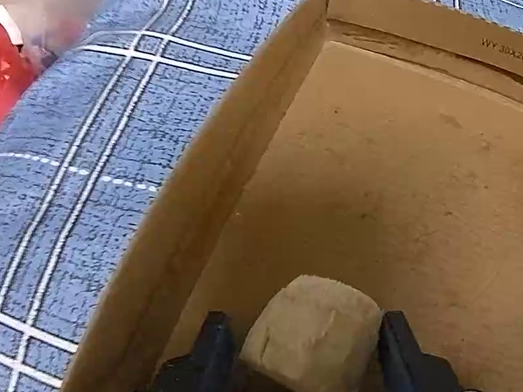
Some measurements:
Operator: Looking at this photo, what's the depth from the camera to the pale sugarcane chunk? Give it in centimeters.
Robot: 9.8
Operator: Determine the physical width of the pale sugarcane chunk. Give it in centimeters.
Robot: 3.1
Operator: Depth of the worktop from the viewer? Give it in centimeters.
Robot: 16.2
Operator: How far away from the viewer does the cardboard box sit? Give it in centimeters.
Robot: 16.6
